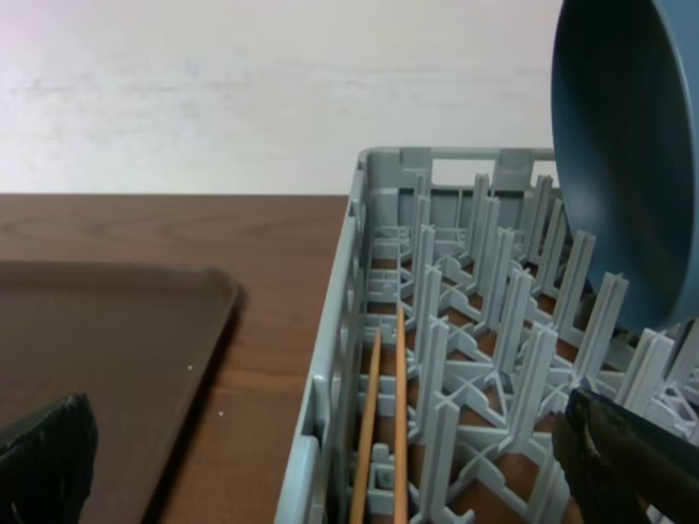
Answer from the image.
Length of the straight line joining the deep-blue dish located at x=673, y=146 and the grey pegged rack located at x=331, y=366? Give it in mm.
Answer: 240
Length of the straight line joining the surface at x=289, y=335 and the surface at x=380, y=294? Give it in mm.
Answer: 83
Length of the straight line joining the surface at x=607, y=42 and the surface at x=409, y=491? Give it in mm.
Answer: 291
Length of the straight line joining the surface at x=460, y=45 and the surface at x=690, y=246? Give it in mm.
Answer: 395
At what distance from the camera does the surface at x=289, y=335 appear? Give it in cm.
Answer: 38.0
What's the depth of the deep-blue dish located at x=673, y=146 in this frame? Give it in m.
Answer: 0.287
